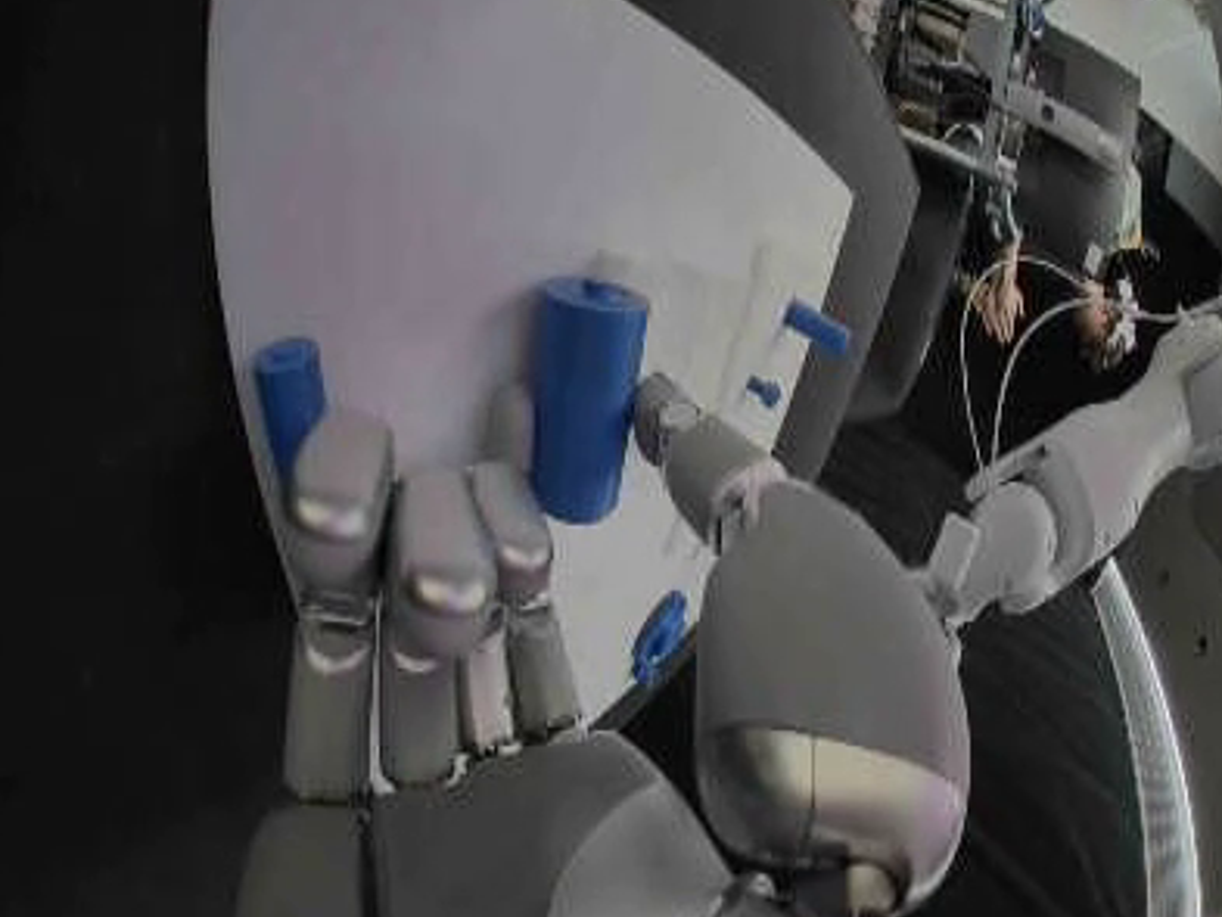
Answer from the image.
To grasp the blue cylinder at x=589, y=334, what opening width is needed?
A) 6.0 cm
B) 12.3 cm
C) 2.9 cm
D) 25.2 cm
C
From this vantage point, how far off is the blue cylinder at x=589, y=334?
A) 11.4 cm
B) 5.3 cm
A
